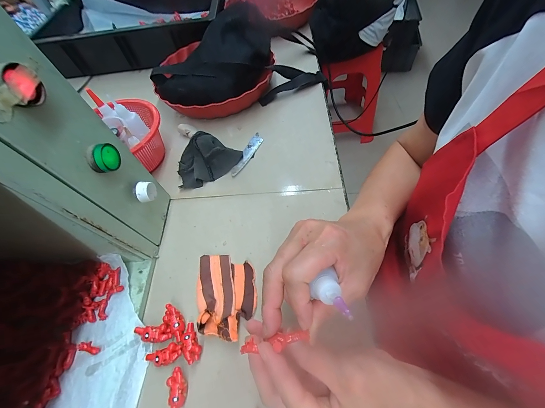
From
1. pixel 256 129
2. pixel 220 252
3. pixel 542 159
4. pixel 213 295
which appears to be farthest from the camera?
pixel 256 129

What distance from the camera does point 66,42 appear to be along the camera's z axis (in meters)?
0.535

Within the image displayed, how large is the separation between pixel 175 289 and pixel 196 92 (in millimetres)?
341

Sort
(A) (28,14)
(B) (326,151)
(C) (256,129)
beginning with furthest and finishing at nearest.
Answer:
(A) (28,14) → (C) (256,129) → (B) (326,151)

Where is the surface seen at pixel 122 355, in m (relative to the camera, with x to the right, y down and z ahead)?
(-0.166, 0.168, 0.266)

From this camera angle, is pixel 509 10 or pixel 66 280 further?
pixel 66 280

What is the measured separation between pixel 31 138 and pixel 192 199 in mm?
209

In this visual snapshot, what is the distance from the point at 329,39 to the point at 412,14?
3.004 feet

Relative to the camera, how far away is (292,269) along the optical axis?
0.554 feet

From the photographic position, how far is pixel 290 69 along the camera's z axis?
1.564ft

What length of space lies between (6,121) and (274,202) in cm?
27.7

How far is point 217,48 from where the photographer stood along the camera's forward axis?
0.421m

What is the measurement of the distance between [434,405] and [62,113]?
0.374 metres

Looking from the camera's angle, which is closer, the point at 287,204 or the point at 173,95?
the point at 287,204

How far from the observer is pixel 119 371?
10.22 inches

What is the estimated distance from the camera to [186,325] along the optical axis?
11.14 inches

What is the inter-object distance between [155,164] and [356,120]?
100.7 centimetres

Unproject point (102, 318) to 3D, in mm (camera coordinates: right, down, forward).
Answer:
(-197, 132, 278)

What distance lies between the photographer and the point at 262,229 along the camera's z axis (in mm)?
345

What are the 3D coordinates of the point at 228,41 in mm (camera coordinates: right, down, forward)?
(-79, -291, 429)

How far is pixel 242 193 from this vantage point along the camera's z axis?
37.7cm

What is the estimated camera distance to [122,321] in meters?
0.282
